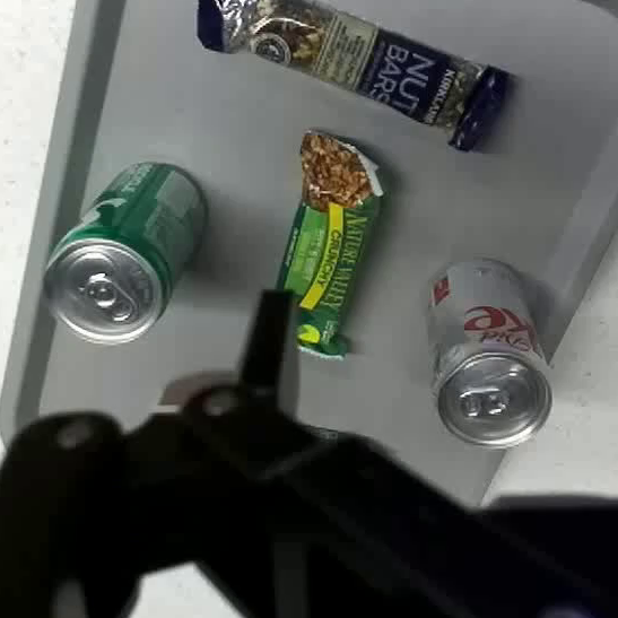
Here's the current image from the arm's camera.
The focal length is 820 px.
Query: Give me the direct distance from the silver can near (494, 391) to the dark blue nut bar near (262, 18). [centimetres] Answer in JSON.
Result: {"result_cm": 21.4}
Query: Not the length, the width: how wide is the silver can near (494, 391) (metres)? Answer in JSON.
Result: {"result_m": 0.050}
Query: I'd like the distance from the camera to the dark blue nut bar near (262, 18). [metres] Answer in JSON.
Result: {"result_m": 0.412}
